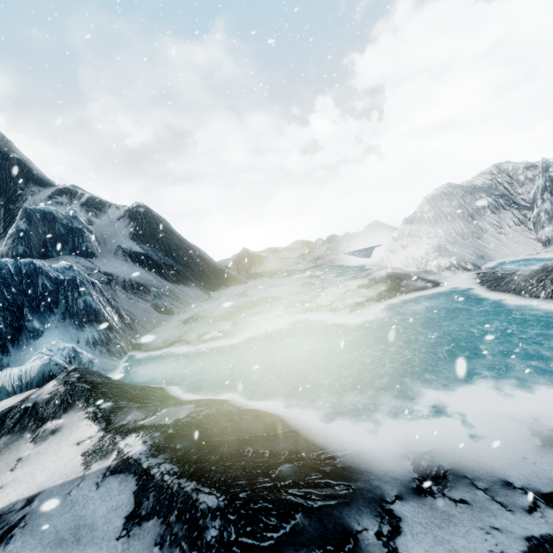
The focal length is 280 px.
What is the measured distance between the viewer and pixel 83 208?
2845cm

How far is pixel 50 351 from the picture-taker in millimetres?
11681

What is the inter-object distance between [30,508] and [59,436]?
6.82ft

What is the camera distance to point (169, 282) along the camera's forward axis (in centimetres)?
2316

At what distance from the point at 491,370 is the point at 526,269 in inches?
354

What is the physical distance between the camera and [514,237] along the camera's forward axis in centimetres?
1743

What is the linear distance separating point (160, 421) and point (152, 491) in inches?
87.1

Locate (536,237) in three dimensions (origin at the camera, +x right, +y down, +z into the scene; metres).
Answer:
(15.76, -2.34, 16.88)

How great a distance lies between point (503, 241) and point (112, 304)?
24.3m

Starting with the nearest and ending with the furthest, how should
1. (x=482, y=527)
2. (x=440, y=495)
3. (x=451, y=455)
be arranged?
(x=482, y=527)
(x=440, y=495)
(x=451, y=455)

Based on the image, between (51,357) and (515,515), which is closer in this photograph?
(515,515)

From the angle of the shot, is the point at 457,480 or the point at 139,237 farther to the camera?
the point at 139,237

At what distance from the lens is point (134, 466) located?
432 centimetres

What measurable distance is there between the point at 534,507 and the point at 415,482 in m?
1.25

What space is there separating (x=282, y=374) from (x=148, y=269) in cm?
1832

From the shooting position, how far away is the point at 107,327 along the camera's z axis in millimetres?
14281

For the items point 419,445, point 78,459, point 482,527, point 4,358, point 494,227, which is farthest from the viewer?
point 494,227

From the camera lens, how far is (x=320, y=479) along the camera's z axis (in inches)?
155

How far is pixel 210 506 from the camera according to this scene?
3320 millimetres

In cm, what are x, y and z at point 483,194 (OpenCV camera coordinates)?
(1498, -595, 2017)

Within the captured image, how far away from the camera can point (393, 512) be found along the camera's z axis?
3457 millimetres

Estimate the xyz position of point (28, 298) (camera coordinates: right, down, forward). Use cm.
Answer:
(-1236, 111, 1390)

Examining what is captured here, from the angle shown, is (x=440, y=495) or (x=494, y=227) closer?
(x=440, y=495)
